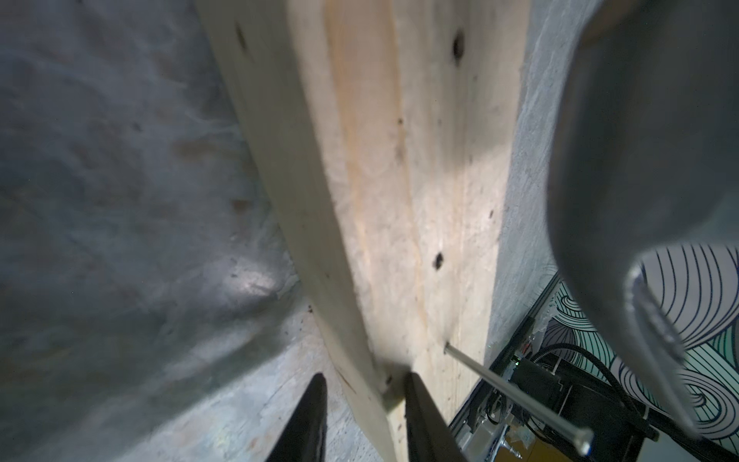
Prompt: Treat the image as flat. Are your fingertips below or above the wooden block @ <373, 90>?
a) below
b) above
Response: a

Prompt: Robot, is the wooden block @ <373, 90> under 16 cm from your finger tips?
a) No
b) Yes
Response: b

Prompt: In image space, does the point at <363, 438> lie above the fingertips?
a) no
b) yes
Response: a

